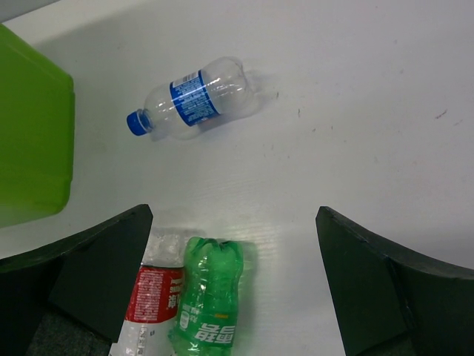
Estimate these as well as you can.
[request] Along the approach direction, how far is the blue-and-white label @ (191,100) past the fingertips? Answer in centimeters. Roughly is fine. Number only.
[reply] 19
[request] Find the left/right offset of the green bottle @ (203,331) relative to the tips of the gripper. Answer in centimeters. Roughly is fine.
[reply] 3 to the left
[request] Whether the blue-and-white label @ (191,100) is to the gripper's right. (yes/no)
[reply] no
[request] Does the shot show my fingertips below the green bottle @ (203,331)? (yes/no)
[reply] no
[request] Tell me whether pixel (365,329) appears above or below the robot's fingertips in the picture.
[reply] below
